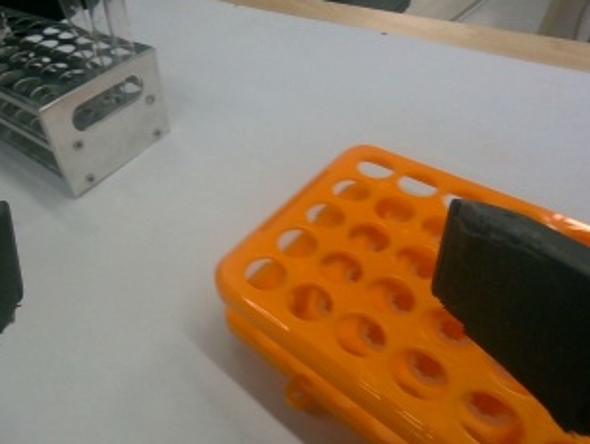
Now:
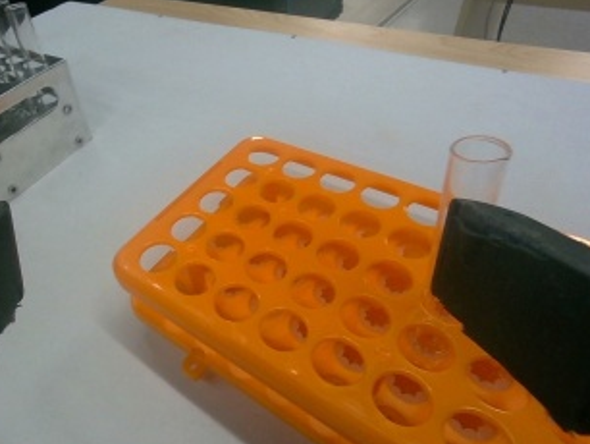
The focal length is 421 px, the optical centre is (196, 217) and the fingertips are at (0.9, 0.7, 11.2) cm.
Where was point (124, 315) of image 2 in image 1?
[214, 326]
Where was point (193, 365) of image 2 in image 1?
[296, 393]
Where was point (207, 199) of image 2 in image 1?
[314, 211]
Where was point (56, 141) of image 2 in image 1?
[136, 132]
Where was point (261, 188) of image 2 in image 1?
[374, 203]
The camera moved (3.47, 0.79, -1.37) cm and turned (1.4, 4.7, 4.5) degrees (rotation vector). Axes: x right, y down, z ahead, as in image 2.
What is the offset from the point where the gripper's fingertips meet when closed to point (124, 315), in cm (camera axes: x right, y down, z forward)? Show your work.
Match in image 1: (214, 326)
Lens distortion: small
With the camera's turn undone = (214, 326) rotated by (-1.4, -4.7, -4.5) degrees = (188, 337)
Shift in x = 188 − 124 = 64 px
Pixels from centre = 188 − 196 = -8 px
Depth = (focal length × move right − pixels from centre × move ahead) / shift = (421 × 3.47 − (-8) × (-1.37)) / 64 = (1460.87 − 10.96) / 64 = 1449.91 / 64 = 22.7 cm
Right of the camera = (x − centre x) × depth / focal length = (124 − 196) × 22.7 / 421 = -3.9 cm
Down from the camera = (y − centre y) × depth / focal length = (315 − 217) × 22.7 / 421 = 5.3 cm
Offset = (right, down, depth) − fingertips = (-3.9, 5.3, 22.7) − (0.9, 0.7, 11.2) = (-4.8, 4.6, 11.5) cm
Between the fingers? no
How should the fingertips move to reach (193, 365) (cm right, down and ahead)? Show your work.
Match in image 1: (296, 393)
Lens distortion: small
With the camera's turn undone = (296, 393) rotated by (-1.4, -4.7, -4.5) degrees = (275, 395)
Shift in x = 275 − 193 = 82 px
Pixels from centre = 275 − 196 = 79 px
Depth = (focal length × move right − pixels from centre × move ahead) / shift = (421 × 3.47 − 79 × (-1.37)) / 82 = (1460.87 − (-108.23)) / 82 = 1569.1 / 82 = 19.1 cm
Right of the camera = (x − centre x) × depth / focal length = (193 − 196) × 19.1 / 421 = -0.1 cm
Down from the camera = (y − centre y) × depth / focal length = (365 − 217) × 19.1 / 421 = 6.7 cm
Offset = (right, down, depth) − fingertips = (-0.1, 6.7, 19.1) − (0.9, 0.7, 11.2) = (-1.0, 6.0, 7.9) cm
Between the fingers? no
